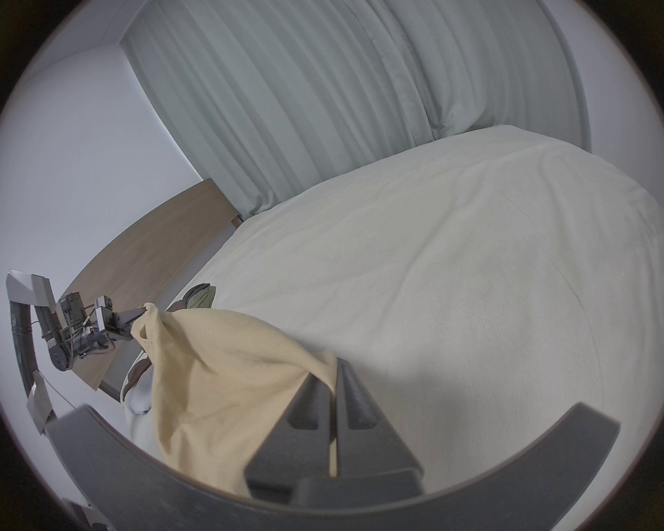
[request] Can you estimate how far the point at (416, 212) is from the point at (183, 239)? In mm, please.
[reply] 1257mm
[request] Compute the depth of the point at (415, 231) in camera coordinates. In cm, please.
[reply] 29.6cm
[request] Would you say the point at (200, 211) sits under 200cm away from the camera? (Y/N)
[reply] Y
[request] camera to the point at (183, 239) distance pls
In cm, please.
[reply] 92.8cm
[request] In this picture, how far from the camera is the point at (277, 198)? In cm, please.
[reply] 125.0cm
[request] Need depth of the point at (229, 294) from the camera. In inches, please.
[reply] 18.9in
